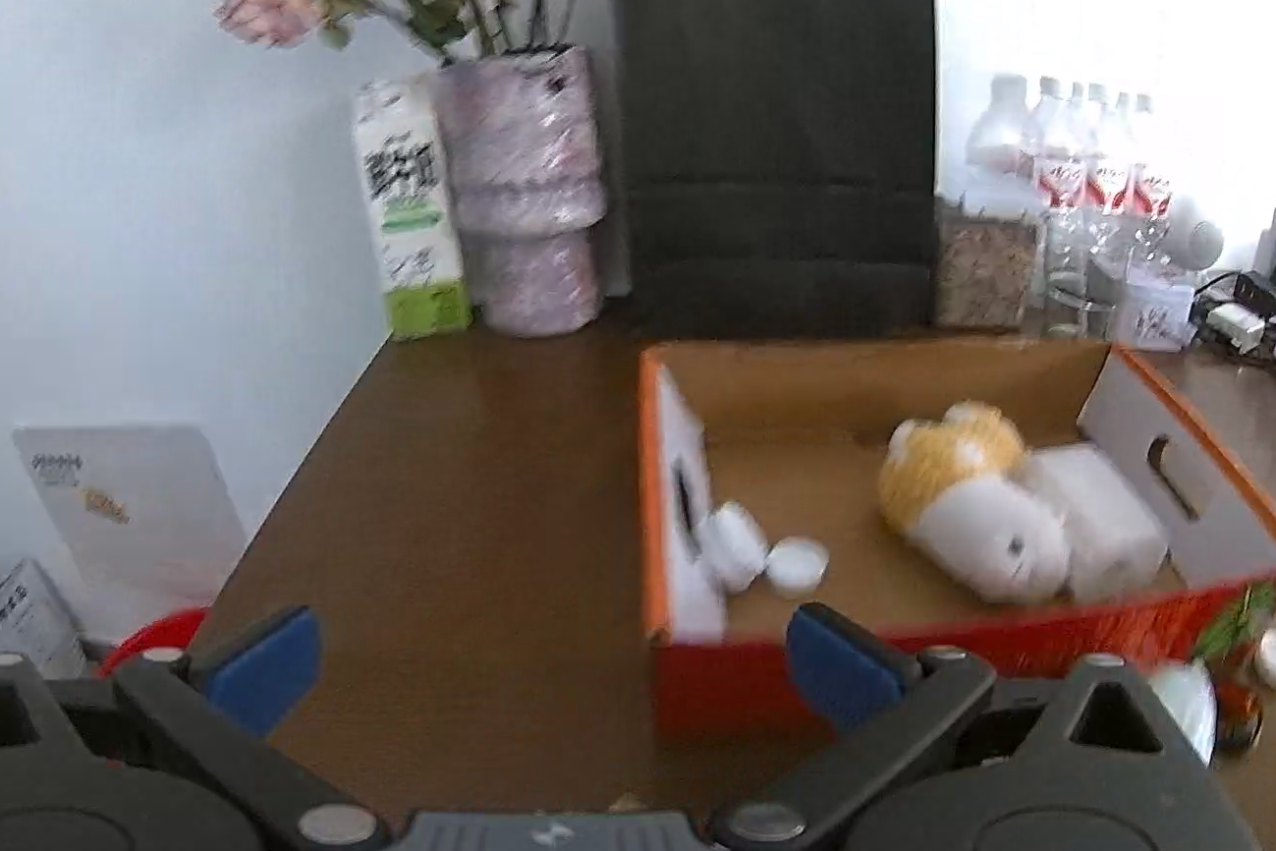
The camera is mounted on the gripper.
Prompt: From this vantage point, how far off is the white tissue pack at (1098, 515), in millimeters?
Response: 296 mm.

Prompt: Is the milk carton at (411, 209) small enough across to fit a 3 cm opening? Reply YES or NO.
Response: NO.

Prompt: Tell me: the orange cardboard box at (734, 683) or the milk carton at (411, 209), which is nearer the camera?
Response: The orange cardboard box.

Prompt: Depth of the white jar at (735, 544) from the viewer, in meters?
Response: 0.335 m.

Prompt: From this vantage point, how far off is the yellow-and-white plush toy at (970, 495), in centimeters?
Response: 31.6 cm.

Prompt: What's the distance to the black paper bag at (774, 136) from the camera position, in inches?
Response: 20.5 in.

